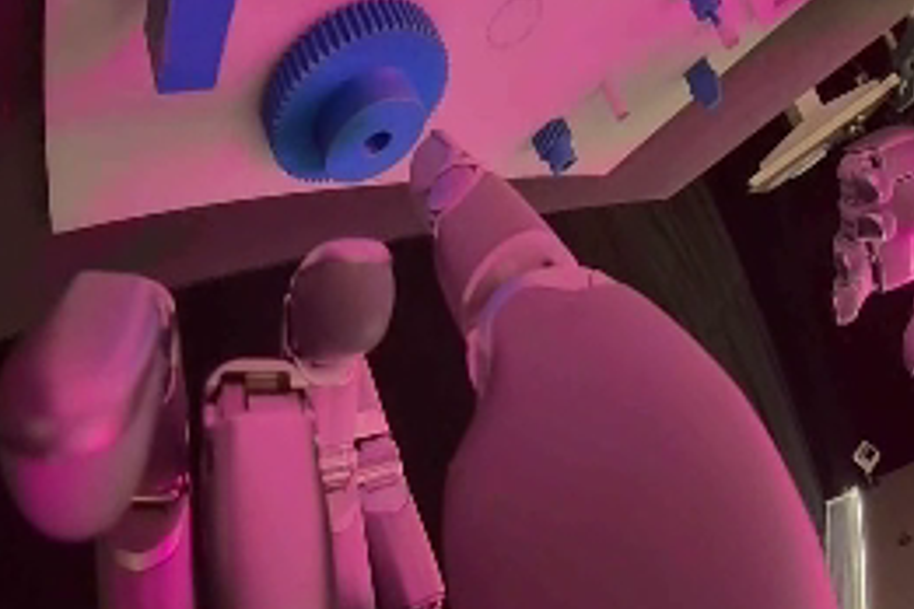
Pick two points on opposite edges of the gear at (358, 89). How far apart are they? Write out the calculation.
True size ≈ 5.6 cm
Endpoints: (280, 168), (428, 19)
Size in the image = √((428 − 280)² + (168 − 19)²) = 210 px
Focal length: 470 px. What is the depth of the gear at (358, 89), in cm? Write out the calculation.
Distance from the camera = focal length × true size ÷ size in the image = 470 × 5.6 ÷ 210 = 12.5 cm
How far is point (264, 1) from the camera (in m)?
0.10
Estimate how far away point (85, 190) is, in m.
0.11
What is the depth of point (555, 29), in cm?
16.9
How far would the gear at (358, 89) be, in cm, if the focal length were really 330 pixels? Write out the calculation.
Distance from the camera = focal length × true size ÷ size in the image = 330 × 5.6 ÷ 210 = 8.8 cm
